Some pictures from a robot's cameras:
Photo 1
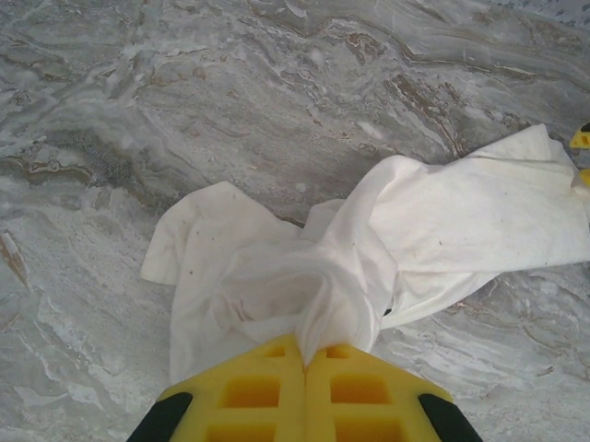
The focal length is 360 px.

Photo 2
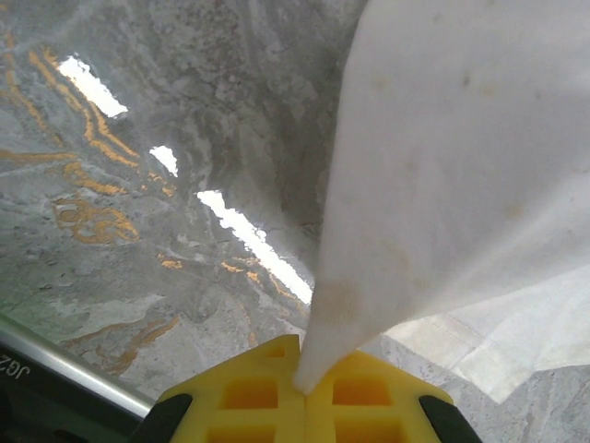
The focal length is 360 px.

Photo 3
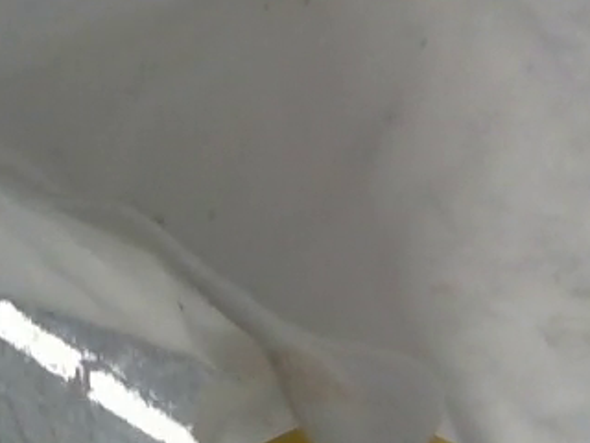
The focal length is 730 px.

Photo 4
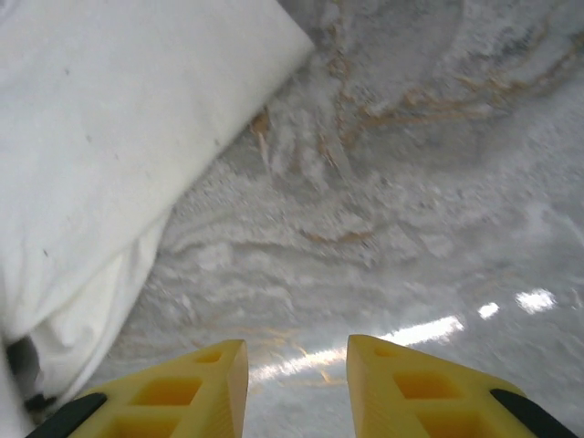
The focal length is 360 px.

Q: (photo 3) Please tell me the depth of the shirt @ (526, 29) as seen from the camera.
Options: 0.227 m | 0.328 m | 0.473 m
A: 0.227 m
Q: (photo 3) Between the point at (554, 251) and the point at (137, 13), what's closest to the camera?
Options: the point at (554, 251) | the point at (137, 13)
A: the point at (137, 13)
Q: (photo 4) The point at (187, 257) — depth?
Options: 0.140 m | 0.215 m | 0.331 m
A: 0.215 m
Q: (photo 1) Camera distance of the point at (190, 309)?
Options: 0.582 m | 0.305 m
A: 0.305 m
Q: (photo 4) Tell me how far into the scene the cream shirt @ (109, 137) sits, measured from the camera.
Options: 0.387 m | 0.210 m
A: 0.210 m
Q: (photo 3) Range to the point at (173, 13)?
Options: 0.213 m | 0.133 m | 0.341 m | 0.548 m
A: 0.213 m
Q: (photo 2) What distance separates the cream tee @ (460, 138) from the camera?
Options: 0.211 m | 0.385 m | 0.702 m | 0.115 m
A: 0.115 m
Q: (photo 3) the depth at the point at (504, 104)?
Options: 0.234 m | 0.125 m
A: 0.234 m
